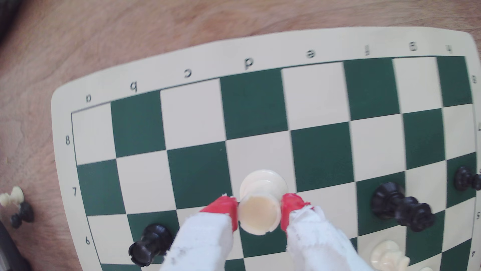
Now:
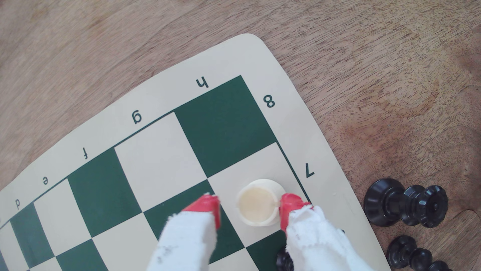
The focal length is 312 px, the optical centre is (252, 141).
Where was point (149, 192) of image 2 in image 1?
[408, 102]
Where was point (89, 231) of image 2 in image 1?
[348, 115]
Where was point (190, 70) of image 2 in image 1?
[440, 38]
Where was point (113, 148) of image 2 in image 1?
[388, 60]
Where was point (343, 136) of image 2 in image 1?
out of view
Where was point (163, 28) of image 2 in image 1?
out of view
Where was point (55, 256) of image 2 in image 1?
[289, 130]
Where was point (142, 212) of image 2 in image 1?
[399, 114]
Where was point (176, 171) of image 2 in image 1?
[426, 95]
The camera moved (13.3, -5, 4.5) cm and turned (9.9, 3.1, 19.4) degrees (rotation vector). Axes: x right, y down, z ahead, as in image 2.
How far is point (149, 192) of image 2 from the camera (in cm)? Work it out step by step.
Same point in image 1: (408, 102)
Lens distortion: too large to triangulate
Depth by eye ≈ 14.2 cm
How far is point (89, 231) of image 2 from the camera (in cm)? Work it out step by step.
Same point in image 1: (348, 115)
Lens distortion: too large to triangulate
Depth by eye ≈ 13.8 cm
